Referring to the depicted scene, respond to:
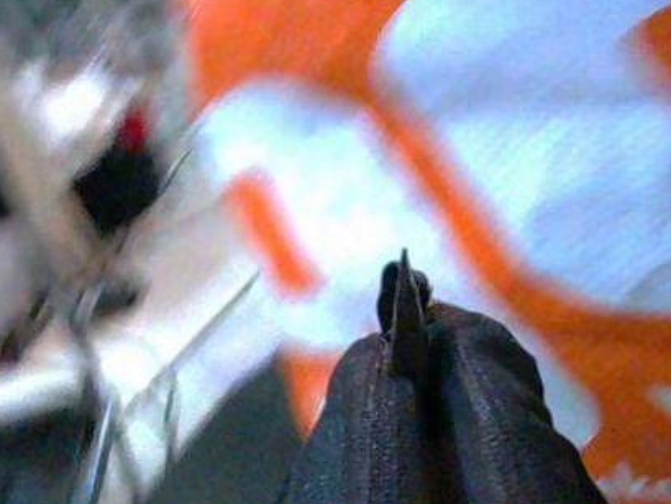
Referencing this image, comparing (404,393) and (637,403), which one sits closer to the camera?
(404,393)

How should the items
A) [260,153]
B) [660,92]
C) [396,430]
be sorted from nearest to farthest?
[396,430] < [660,92] < [260,153]

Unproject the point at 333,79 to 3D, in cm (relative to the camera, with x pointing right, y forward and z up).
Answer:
(0.0, 21.4, 5.5)

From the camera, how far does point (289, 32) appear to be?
0.218 meters

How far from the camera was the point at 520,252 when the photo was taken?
204 millimetres

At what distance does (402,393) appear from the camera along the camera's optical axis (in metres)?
0.073

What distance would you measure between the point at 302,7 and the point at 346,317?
0.407ft

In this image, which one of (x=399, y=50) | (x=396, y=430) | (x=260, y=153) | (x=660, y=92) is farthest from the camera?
(x=260, y=153)

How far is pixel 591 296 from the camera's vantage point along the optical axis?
20.0cm

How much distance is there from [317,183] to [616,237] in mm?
109

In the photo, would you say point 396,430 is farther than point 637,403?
No

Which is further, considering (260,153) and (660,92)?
(260,153)

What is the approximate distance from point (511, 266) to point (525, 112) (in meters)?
0.053

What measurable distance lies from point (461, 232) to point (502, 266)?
0.056 feet

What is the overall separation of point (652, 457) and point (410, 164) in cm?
14.0

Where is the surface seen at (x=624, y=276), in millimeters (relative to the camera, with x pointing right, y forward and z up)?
(84, 189, -7)

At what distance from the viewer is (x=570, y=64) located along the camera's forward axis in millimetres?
162

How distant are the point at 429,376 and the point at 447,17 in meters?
0.122

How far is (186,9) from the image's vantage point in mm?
255

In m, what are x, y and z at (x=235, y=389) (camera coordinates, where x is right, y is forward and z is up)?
(-0.068, 0.453, -0.095)

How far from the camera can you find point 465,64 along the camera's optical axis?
17.9cm

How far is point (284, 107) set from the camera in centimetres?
23.9

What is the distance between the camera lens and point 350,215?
0.800 ft
